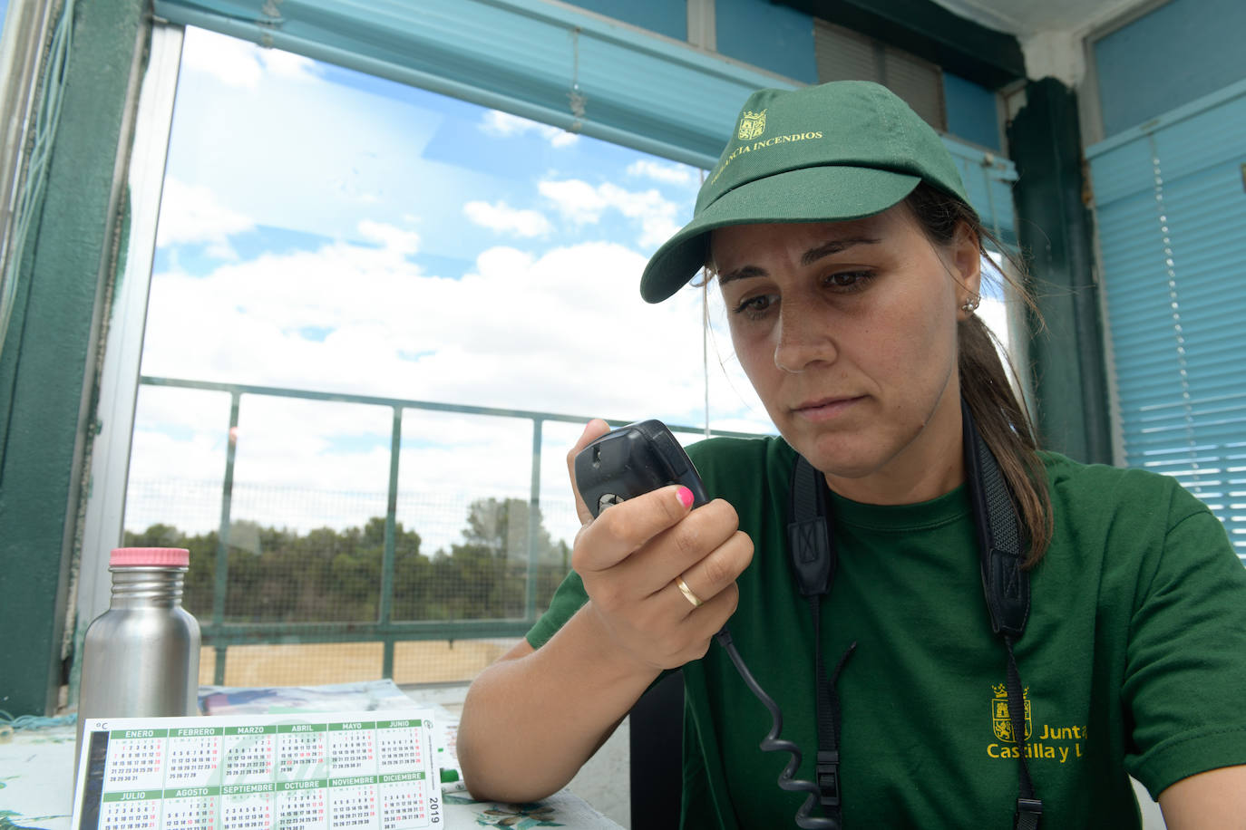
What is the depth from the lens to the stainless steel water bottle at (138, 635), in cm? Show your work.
Edges: (187, 550), (78, 746)
Actual span parallel to the image plane ≈ 23.2 cm
Span in the image = √((187 - 78)² + (746 - 550)²) = 224 px
Focal length ≈ 750 px
Distance from the camera = focal length × actual span / span in the image = 750 × 23.2 / 224 = 77.7 cm
